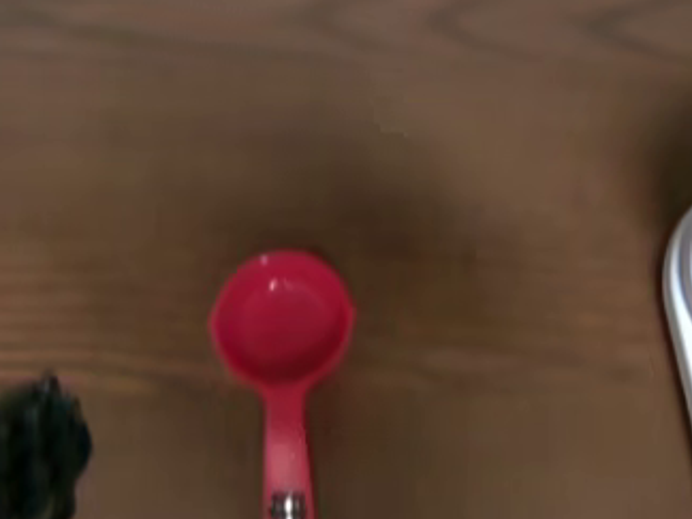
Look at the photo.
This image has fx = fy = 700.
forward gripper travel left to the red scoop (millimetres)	205
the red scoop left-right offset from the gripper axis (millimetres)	64 to the left
